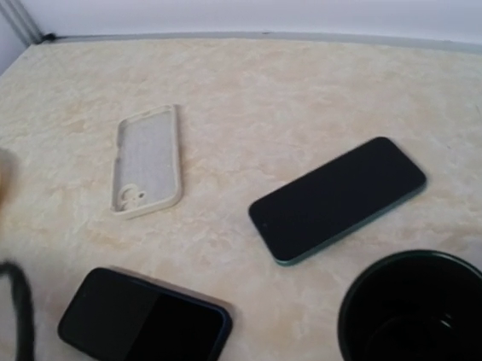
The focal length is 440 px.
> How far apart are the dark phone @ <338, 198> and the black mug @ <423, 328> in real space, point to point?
130 mm
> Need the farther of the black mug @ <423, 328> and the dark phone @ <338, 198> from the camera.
the dark phone
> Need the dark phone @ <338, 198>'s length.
146 mm
